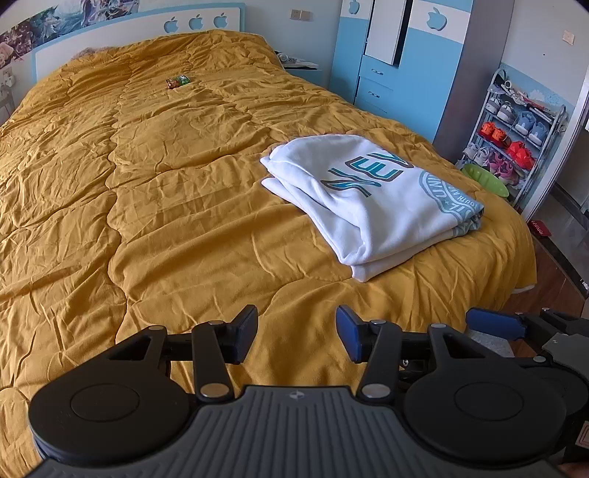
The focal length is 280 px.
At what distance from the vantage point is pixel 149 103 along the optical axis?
0.751 meters

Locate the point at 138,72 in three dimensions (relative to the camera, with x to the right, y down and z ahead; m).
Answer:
(-0.858, -0.941, 1.078)

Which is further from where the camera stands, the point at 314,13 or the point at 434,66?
the point at 314,13

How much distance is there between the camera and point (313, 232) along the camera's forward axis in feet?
1.081

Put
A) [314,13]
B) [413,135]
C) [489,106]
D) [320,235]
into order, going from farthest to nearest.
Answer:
[314,13] → [489,106] → [413,135] → [320,235]

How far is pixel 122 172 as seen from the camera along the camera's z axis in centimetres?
41.5

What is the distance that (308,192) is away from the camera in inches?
13.26

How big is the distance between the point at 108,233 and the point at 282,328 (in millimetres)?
270

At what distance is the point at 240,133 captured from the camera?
1.792 ft

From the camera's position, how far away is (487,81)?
1237 mm

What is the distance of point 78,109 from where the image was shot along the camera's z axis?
0.779 metres

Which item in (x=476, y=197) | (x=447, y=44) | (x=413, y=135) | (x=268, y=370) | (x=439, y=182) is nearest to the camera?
(x=268, y=370)

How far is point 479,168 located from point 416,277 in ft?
5.281

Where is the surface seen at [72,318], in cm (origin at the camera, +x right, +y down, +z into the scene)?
(-23.0, 7.4, 20.4)

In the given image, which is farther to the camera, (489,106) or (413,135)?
(489,106)

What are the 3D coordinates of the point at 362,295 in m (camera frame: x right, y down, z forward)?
(0.063, 0.047, 0.256)

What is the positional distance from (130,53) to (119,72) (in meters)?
0.132

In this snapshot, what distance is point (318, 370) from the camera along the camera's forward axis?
19.7cm

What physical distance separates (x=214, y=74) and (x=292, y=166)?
3.427 feet

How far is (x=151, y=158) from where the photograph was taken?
45.5cm

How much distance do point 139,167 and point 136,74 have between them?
1.170 meters

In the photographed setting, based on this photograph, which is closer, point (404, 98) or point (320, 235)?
point (320, 235)

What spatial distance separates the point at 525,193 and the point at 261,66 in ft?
6.007
